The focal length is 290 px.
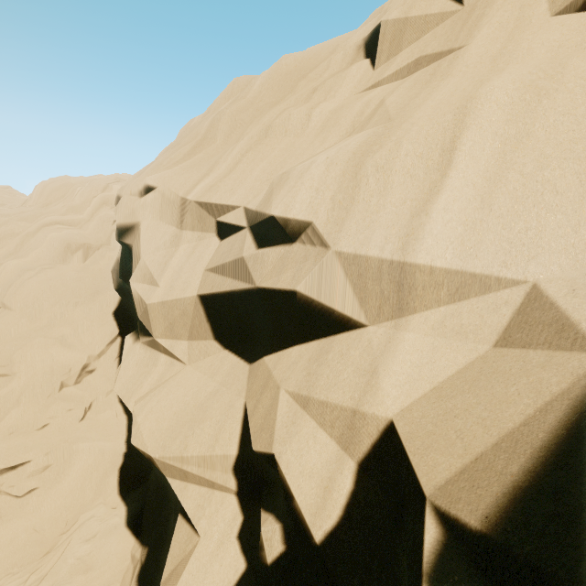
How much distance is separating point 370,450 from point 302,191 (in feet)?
7.73

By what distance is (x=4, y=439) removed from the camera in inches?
425

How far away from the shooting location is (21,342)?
1167 cm

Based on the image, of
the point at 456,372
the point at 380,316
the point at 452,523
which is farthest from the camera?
the point at 380,316

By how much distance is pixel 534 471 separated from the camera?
43.2 inches

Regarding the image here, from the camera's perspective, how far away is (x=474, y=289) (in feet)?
6.80

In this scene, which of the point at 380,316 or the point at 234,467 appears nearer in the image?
the point at 380,316

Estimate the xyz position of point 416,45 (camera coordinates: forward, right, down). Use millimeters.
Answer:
(4332, 1821, -3662)

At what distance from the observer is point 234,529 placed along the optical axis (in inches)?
118

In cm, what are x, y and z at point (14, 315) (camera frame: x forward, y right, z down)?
(1221, -1162, 93)

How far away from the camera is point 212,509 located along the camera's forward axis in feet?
10.5

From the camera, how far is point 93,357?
13016mm

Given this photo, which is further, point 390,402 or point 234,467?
point 234,467

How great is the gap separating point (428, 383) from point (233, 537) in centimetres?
260

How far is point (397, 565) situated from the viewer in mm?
1642

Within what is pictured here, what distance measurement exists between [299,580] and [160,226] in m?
5.42

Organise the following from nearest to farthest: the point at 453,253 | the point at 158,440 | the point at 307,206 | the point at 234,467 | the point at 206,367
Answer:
1. the point at 453,253
2. the point at 307,206
3. the point at 234,467
4. the point at 158,440
5. the point at 206,367

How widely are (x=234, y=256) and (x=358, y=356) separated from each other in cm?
208

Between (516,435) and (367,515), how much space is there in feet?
3.49

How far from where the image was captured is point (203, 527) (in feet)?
10.3

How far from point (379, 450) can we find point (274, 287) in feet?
5.62

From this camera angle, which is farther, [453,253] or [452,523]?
[453,253]

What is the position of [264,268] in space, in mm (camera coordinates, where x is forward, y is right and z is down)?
(3260, -321, -270)
